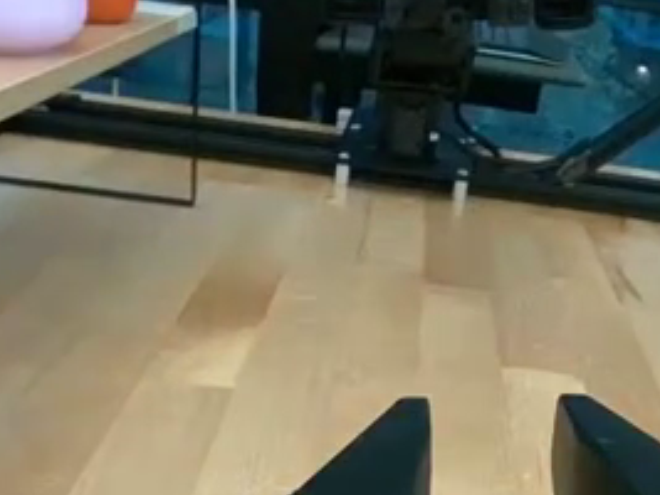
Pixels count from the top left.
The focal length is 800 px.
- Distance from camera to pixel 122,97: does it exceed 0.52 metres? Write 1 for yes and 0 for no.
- 1
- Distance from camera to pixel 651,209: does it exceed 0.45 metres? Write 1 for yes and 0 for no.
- 1
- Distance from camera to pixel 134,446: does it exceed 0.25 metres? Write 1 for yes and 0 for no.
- 1
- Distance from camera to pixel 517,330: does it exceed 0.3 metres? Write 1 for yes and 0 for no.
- 1
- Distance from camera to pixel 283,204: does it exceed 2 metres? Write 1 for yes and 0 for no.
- 0
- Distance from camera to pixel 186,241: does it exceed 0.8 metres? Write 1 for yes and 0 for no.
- 0
